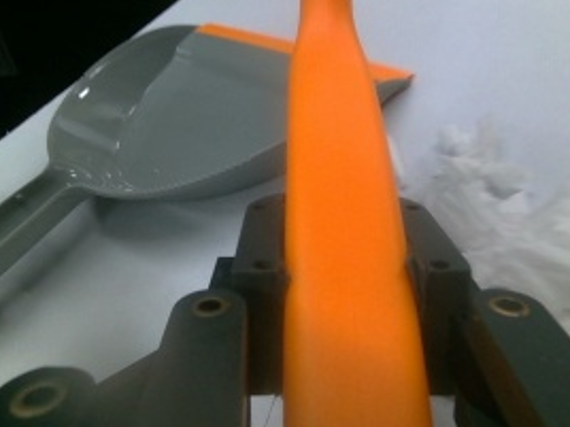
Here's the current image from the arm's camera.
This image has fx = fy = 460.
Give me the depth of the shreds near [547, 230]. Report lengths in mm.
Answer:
Looks like 158 mm.
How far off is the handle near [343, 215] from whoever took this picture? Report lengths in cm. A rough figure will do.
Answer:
That's 8 cm.
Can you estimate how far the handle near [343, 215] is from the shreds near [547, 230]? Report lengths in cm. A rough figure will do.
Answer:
My estimate is 11 cm.
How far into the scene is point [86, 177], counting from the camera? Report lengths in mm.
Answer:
It's roughly 224 mm from the lens.
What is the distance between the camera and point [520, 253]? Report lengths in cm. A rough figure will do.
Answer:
Roughly 16 cm from the viewpoint.
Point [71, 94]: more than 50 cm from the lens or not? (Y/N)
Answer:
N.
